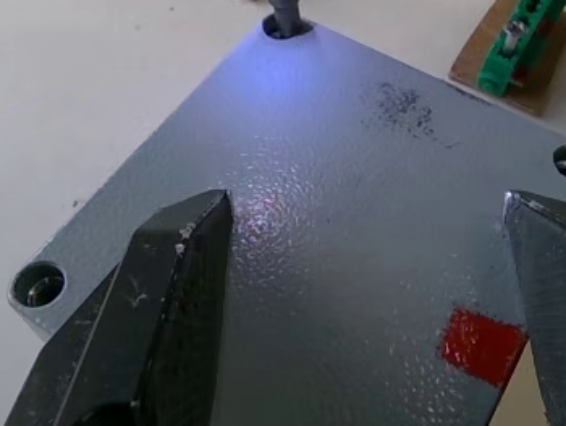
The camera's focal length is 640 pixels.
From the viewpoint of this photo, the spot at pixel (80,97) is 190 millimeters away.
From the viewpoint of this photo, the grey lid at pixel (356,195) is 108 millimeters away.
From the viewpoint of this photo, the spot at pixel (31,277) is 105 millimeters away.
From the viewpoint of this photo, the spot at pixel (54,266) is 106 millimeters away.
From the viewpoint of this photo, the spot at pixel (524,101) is 181 millimeters away.
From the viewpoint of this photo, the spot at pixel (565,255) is 80 millimeters away.
